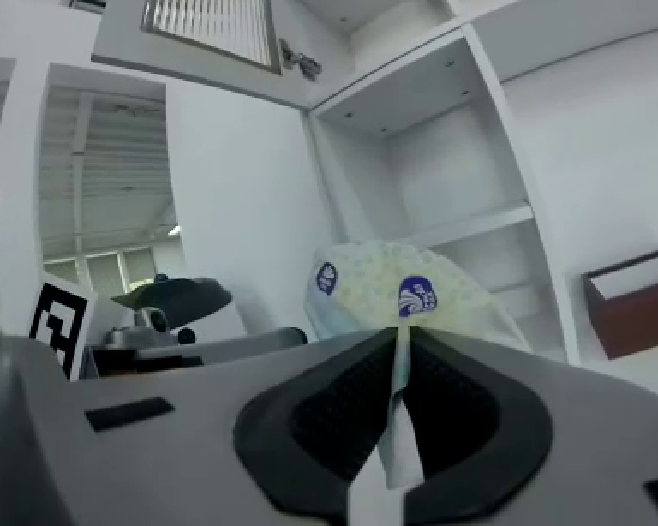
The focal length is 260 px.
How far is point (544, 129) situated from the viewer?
337mm

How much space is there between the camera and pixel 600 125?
263 mm

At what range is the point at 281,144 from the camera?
792mm

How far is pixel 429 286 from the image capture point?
12.2cm

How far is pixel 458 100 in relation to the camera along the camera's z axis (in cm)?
39.5

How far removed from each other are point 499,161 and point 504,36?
0.25 meters

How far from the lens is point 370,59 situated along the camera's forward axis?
1.707ft

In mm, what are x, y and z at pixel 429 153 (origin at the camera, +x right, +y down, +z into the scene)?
(214, -238, 500)

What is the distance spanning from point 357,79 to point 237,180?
0.79 metres

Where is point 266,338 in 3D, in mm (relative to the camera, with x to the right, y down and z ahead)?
(-41, 49, 174)

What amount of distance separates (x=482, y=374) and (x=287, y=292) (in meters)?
0.89

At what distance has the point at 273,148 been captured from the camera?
32.33 inches

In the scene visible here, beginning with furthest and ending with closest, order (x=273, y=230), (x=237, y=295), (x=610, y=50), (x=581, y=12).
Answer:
(x=237, y=295) > (x=273, y=230) > (x=610, y=50) > (x=581, y=12)

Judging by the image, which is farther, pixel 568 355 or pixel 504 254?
pixel 504 254

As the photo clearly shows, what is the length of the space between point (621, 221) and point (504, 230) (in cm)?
24.3

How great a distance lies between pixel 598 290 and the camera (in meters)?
0.28

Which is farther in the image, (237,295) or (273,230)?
(237,295)
